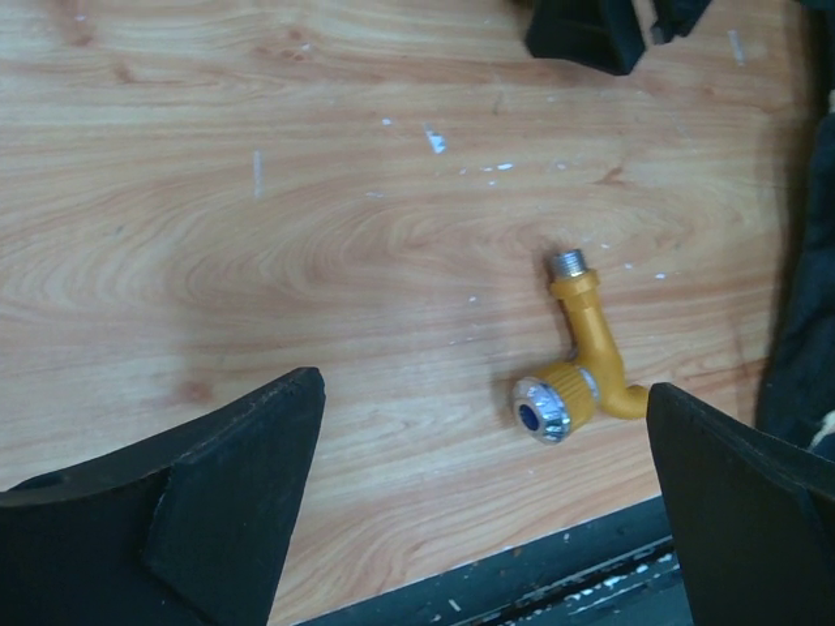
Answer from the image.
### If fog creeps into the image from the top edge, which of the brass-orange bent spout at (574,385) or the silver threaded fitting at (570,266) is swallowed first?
the silver threaded fitting

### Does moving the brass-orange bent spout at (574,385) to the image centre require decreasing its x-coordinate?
yes

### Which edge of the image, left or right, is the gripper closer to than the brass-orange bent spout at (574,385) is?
left

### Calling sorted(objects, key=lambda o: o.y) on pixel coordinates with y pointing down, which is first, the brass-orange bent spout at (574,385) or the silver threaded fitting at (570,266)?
the silver threaded fitting

